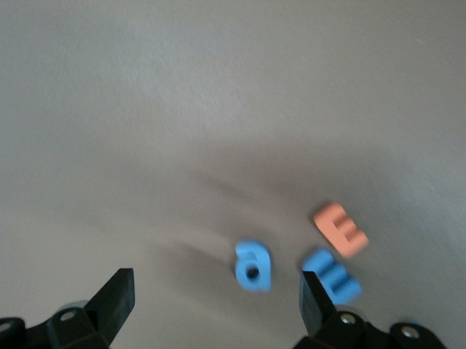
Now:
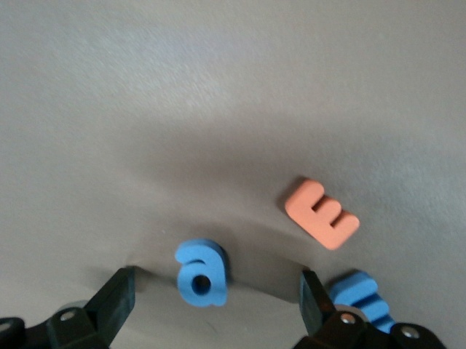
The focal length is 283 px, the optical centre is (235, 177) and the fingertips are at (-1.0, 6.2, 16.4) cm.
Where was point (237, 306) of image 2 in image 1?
[278, 294]
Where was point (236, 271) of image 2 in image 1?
[278, 267]
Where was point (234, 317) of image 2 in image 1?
[275, 302]
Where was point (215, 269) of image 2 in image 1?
[263, 264]
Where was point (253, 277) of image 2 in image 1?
[290, 273]
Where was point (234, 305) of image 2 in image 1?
[276, 293]
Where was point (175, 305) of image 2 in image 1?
[232, 289]
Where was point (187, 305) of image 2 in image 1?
[242, 289]
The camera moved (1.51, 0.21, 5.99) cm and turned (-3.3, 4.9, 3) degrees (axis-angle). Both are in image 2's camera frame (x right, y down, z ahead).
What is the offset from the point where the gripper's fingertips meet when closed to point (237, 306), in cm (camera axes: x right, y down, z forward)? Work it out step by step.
Match in image 1: (278, 294)
Lens distortion: small
Without the rotation = (278, 294) rotated by (3.3, -4.9, -3) degrees = (258, 273)
Shift in y = 273 − 306 = -33 px
Pixels from centre = 273 − 177 = 96 px
Depth = (focal length × move down − pixels from centre × move ahead) ÷ shift = (283 × 0.21 − 96 × 5.99) ÷ (-33) = (59.43 − 575.04) ÷ (-33) = -515.61 ÷ (-33) = 15.6 cm
Right of the camera = (x − centre x) × depth ÷ focal length = (237 − 235) × 15.6 ÷ 283 = 0.1 cm
Down from the camera = (y − centre y) × depth ÷ focal length = (306 − 177) × 15.6 ÷ 283 = 7.1 cm
Offset = (right, down, depth) − fingertips = (0.1, 7.1, 15.6) − (-1.0, 6.2, 16.4) = (1.1, 0.9, -0.8) cm
Between the fingers? yes
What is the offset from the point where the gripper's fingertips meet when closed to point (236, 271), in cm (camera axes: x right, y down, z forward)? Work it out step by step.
Match in image 1: (278, 267)
Lens distortion: small
Without the rotation = (278, 267) rotated by (3.3, -4.9, -3) degrees = (257, 247)
Shift in y = 247 − 271 = -24 px
Pixels from centre = 247 − 177 = 70 px
Depth = (focal length × move down − pixels from centre × move ahead) ÷ shift = (283 × 0.21 − 70 × 5.99) ÷ (-24) = (59.43 − 419.3) ÷ (-24) = -359.87 ÷ (-24) = 15.0 cm
Right of the camera = (x − centre x) × depth ÷ focal length = (236 − 235) × 15.0 ÷ 283 = 0.1 cm
Down from the camera = (y − centre y) × depth ÷ focal length = (271 − 177) × 15.0 ÷ 283 = 5.0 cm
Offset = (right, down, depth) − fingertips = (0.1, 5.0, 15.0) − (-1.0, 6.2, 16.4) = (1.1, -1.2, -1.4) cm
Between the fingers? maybe
